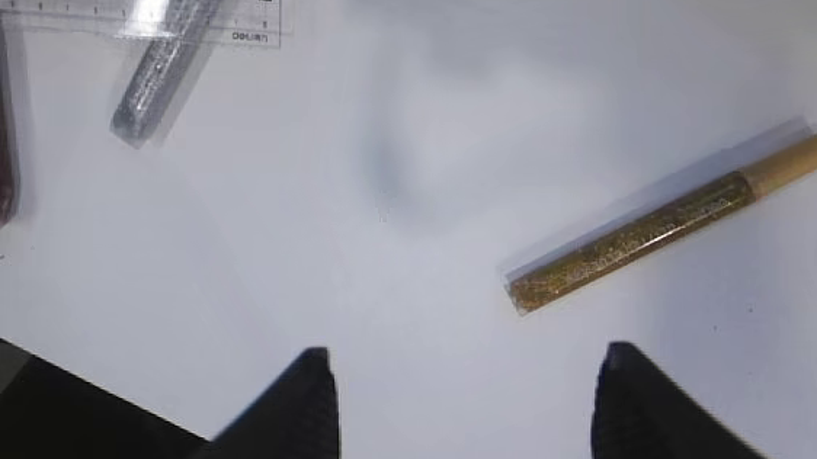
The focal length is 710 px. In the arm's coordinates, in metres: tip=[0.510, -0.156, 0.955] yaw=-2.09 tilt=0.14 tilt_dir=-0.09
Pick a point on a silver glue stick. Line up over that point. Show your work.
Silver glue stick: pixel (186, 47)
Going straight down, the gripper lands at: (476, 155)
Offset right in the image ≈ -0.106 m
Offset up in the image ≈ 0.041 m
Image right, in the arm's axes = (cos(yaw), sin(yaw)) = (cos(-2.09), sin(-2.09)) = (-0.496, -0.868)
Image up, in the arm's axes = (-sin(yaw), cos(yaw)) = (0.868, -0.496)
Move = offset right * image right + offset up * image up = -0.106 * (-0.496, -0.868) + 0.041 * (0.868, -0.496) = (0.088, 0.072) m
New position = tip + move = (0.510, -0.156) + (0.088, 0.072) = (0.598, -0.084) m
Distance to move = sqrt(0.088^2 + 0.072^2) = 0.114 m
Lined up before the move (within 0.02 m)? 0.114 >= 0.02, so no
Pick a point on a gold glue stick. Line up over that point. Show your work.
Gold glue stick: pixel (669, 221)
Going straight down, the gripper lands at: (476, 155)
Offset right in the image ≈ 0.072 m
Offset up in the image ≈ -0.022 m
Image right, in the arm's axes = (cos(yaw), sin(yaw)) = (cos(-2.09), sin(-2.09)) = (-0.496, -0.868)
Image up, in the arm's axes = (-sin(yaw), cos(yaw)) = (0.868, -0.496)
Move = offset right * image right + offset up * image up = 0.072 * (-0.496, -0.868) + (-0.022) * (0.868, -0.496) = (-0.055, -0.052) m
New position = tip + move = (0.510, -0.156) + (-0.055, -0.052) = (0.455, -0.208) m
Distance to move = sqrt((-0.055)^2 + (-0.052)^2) = 0.076 m
Lined up before the move (within 0.02 m)? 0.076 >= 0.02, so no
